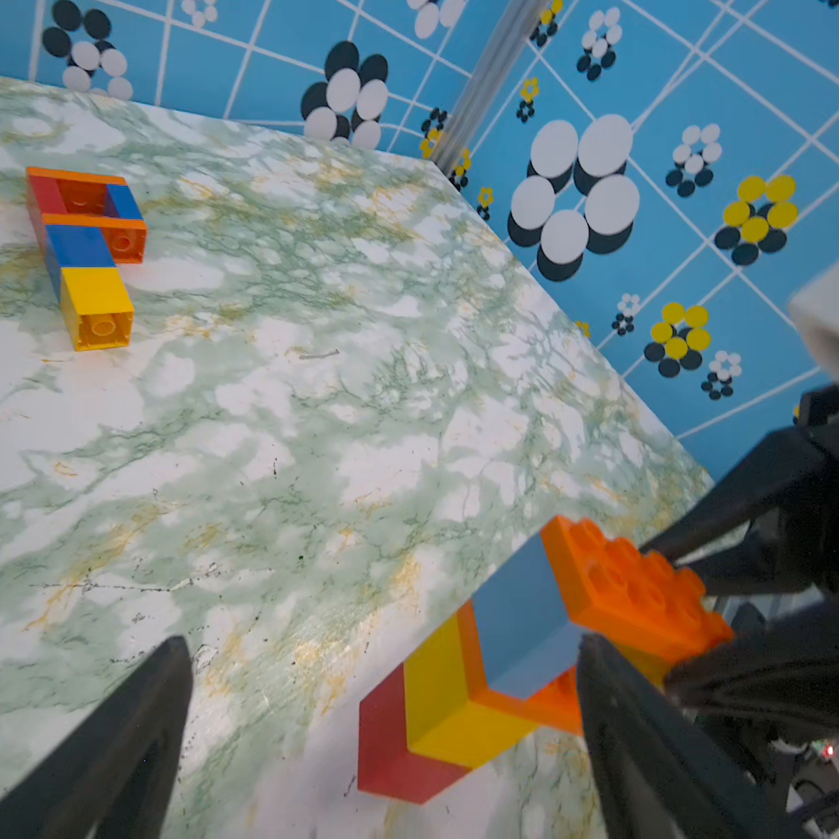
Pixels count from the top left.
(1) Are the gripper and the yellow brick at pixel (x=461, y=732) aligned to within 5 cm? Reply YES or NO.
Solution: NO
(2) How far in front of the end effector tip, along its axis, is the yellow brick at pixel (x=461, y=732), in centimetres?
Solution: 4 cm
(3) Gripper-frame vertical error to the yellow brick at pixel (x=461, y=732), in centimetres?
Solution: down by 9 cm
